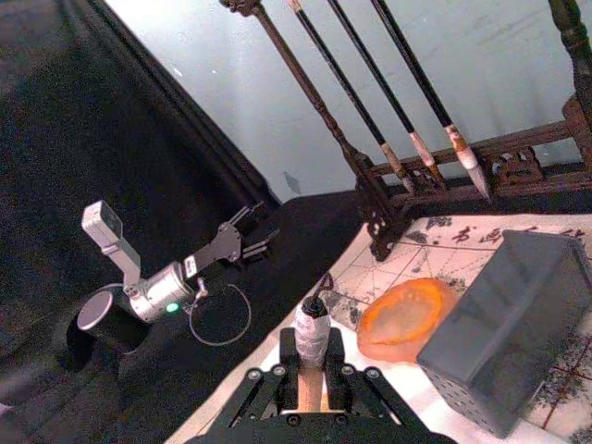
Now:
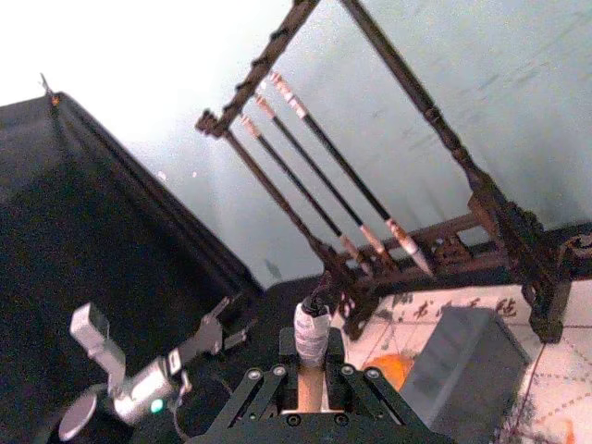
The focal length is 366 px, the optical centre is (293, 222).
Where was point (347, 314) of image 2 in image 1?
[376, 233]
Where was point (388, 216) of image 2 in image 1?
[448, 121]
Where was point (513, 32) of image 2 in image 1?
out of view
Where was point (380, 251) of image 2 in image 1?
[429, 164]
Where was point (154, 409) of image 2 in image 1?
[169, 309]
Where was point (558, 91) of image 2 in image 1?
out of view
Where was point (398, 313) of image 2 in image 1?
[433, 236]
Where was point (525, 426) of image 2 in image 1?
[588, 368]
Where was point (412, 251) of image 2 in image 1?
[469, 166]
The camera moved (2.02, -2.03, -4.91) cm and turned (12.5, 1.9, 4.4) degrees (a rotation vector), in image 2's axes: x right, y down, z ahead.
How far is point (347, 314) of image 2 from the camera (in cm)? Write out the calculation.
Match in image 1: (376, 233)
Lens distortion: small
Corrected for the turn = (376, 233) rotated by (-12.5, -1.9, -4.4) degrees = (369, 308)
Shift in x = 369 − 347 = 22 px
Pixels from centre = 369 − 293 = 76 px
Depth = (focal length × move right − pixels from centre × move ahead) / shift = (366 × 2.02 − 76 × (-4.91)) / 22 = (739.32 − (-373.16)) / 22 = 1112.48 / 22 = 50.6 cm
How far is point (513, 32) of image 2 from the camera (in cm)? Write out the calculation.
Match in image 1: out of view, so can't triangulate
Estimated depth ≈ 31.3 cm
